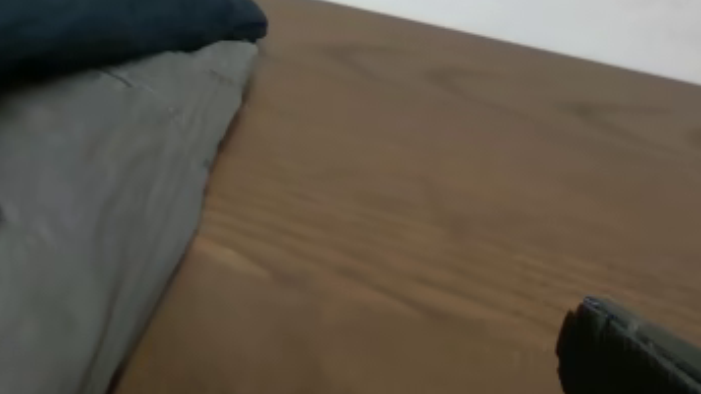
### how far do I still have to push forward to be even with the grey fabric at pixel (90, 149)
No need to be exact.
8 in

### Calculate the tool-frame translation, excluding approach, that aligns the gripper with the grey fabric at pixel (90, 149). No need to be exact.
Left by 3 in and down by 3 in

